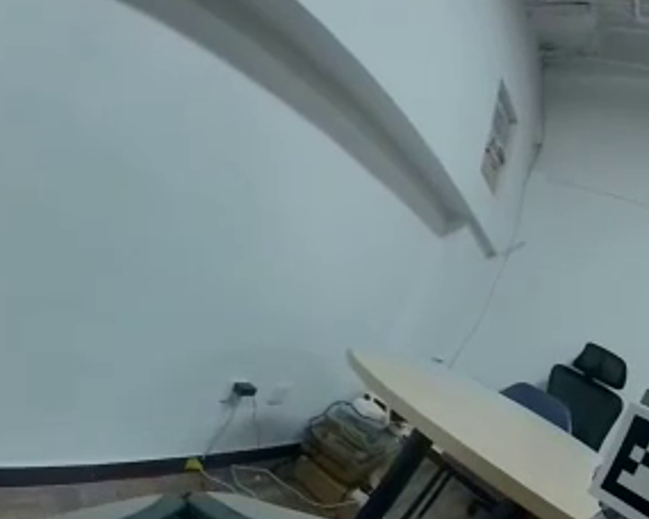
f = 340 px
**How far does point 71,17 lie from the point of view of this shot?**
Roughly 52.4 cm.

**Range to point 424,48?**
Estimated at 122.5 cm.

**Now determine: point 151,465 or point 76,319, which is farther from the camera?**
I'd go with point 151,465.

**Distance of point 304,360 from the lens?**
That's 140.7 cm.

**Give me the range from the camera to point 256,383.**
Approximately 123.0 cm.

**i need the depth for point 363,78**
I'd estimate 105.6 cm.

